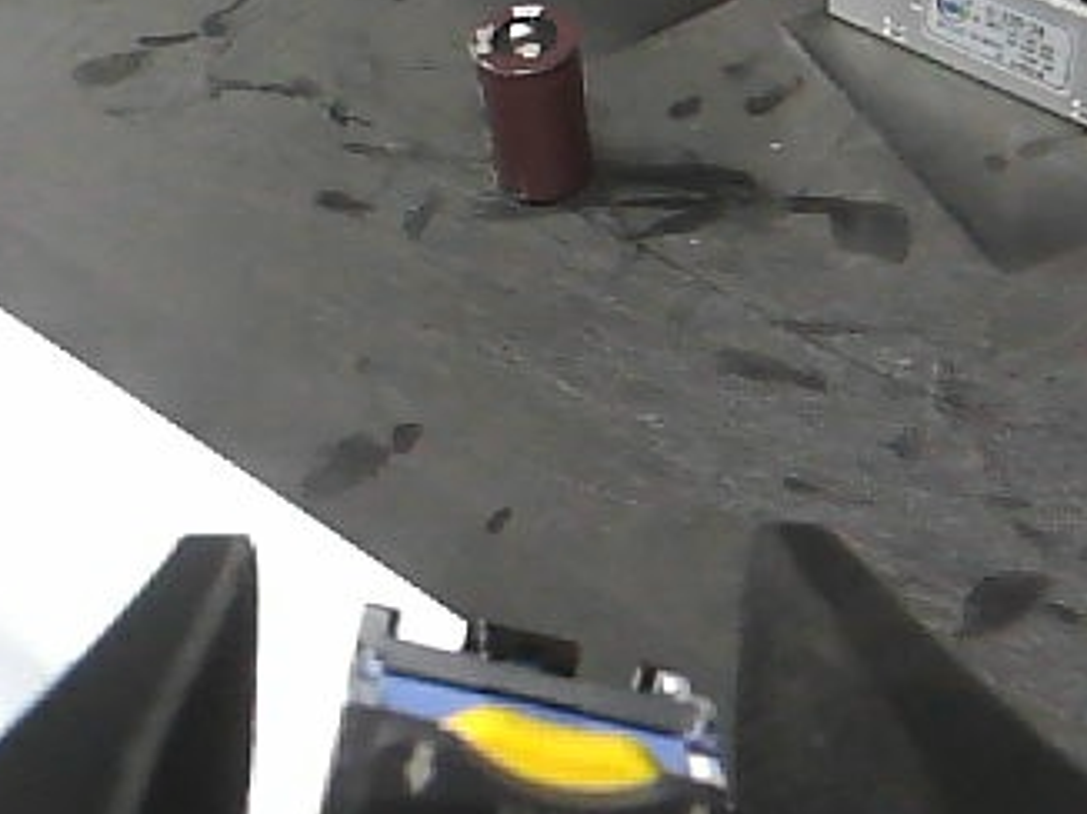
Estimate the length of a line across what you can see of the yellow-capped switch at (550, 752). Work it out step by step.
Actual span ~ 1.4 cm
Endpoints: (446, 727), (654, 777)
Span in the image = sqrt((654 - 446)**2 + (777 - 727)**2) = 214 px
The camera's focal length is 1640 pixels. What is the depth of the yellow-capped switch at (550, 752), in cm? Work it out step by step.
Depth = focal length * actual span / span in the image = 1640 * 1.4 / 214 = 10.7 cm
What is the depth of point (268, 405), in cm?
43.3
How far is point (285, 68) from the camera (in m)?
0.535
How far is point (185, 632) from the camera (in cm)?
9.8
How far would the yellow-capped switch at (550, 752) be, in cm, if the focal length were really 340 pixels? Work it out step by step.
Depth = focal length * actual span / span in the image = 340 * 1.4 / 214 = 2.2 cm
